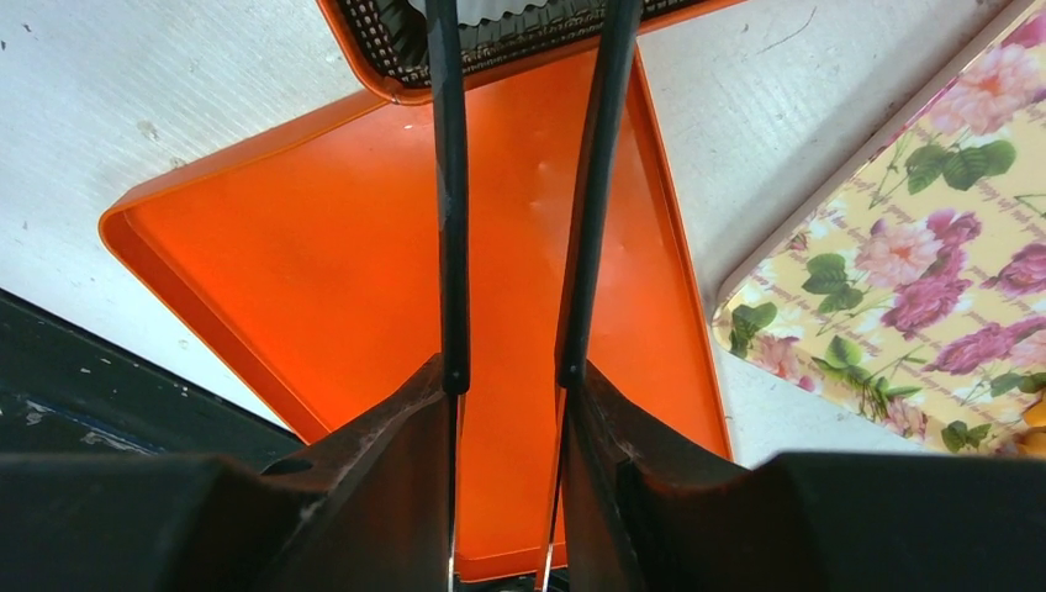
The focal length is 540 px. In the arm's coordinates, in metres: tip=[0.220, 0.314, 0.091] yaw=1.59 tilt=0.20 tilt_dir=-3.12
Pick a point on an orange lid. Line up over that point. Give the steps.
Orange lid: pixel (274, 237)
Where the gripper would land: (511, 220)
Gap right in the image ≈ -0.094 m
Gap up in the image ≈ -0.008 m
Image right, in the arm's axes = (cos(yaw), sin(yaw)) = (cos(1.59), sin(1.59)) = (-0.019, 1.000)
Image up, in the arm's axes = (-sin(yaw), cos(yaw)) = (-1.000, -0.019)
Move = gap right × image right + gap up × image up = -0.094 × (-0.019, 1.000) + (-0.008) × (-1.000, -0.019) = (0.010, -0.094) m
Target = tip + move = (0.220, 0.314) + (0.010, -0.094) = (0.230, 0.220) m
Distance to move = √(0.010² + (-0.094)²) = 0.095 m
Already lined up (within 0.02 m)? 0.095 ≥ 0.02, so no
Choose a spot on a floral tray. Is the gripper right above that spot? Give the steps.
Floral tray: pixel (883, 305)
Where the gripper would land: (511, 220)
Gap right in the image ≈ 0.164 m
Gap up in the image ≈ -0.042 m
Image right, in the arm's axes = (cos(yaw), sin(yaw)) = (cos(1.59), sin(1.59)) = (-0.019, 1.000)
Image up, in the arm's axes = (-sin(yaw), cos(yaw)) = (-1.000, -0.019)
Move = gap right × image right + gap up × image up = 0.164 × (-0.019, 1.000) + (-0.042) × (-1.000, -0.019) = (0.039, 0.165) m
Target = tip + move = (0.220, 0.314) + (0.039, 0.165) = (0.259, 0.479) m
Distance to move = √(0.039² + 0.165²) = 0.170 m
Lined up (within 0.02 m)? 0.170 ≥ 0.02, so no
